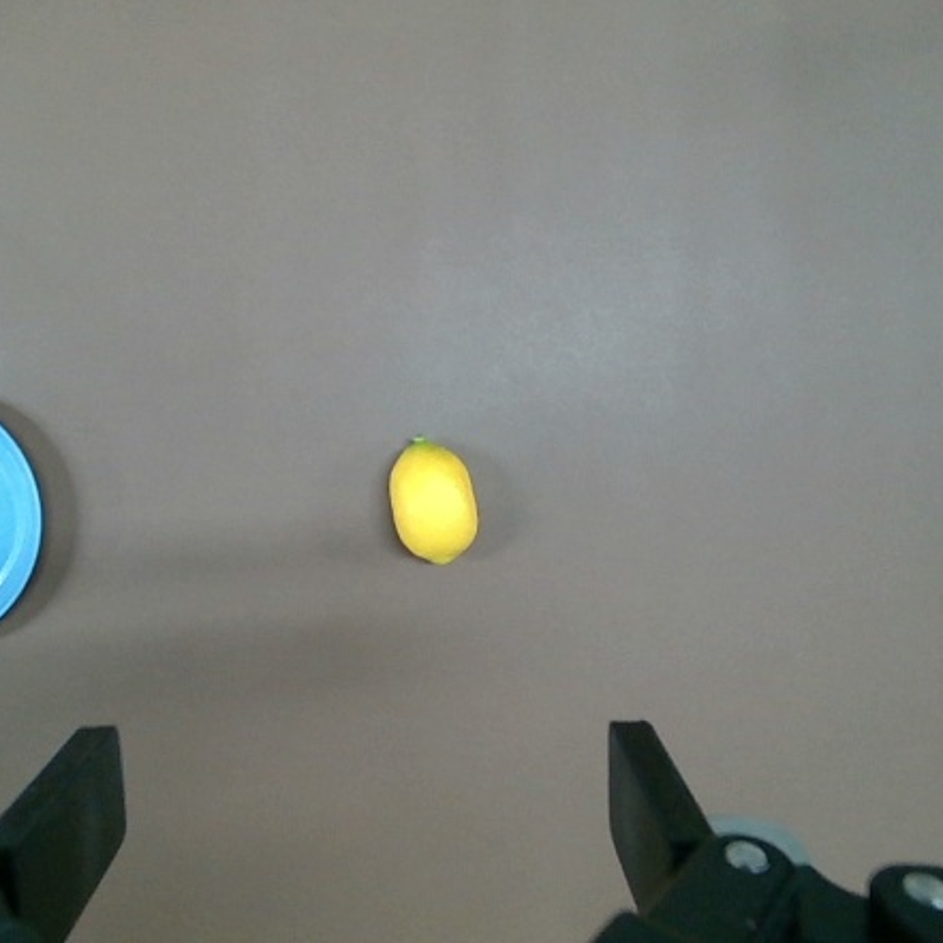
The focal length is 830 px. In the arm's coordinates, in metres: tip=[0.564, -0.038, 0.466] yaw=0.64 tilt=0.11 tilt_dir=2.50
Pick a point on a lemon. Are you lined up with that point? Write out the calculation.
Lemon: at (428, 482)
Where the gripper would land: (421, 517)
Offset right in the picture ~ 0.006 m
Offset up in the picture ~ 0.024 m
Picture right, in the arm's axes = (cos(yaw), sin(yaw)) = (cos(0.64), sin(0.64)) = (0.802, 0.597)
Picture up, in the arm's axes = (-sin(yaw), cos(yaw)) = (-0.597, 0.802)
Move = offset right * picture right + offset up * picture up = 0.006 * (0.802, 0.597) + 0.024 * (-0.597, 0.802) = (-0.010, 0.023) m
Goal = tip + move = (0.564, -0.038) + (-0.010, 0.023) = (0.554, -0.015) m
Length of the move = sqrt((-0.010)**2 + 0.023**2) = 0.025 m
Lined up (within 0.02 m)? 0.025 >= 0.02, so no
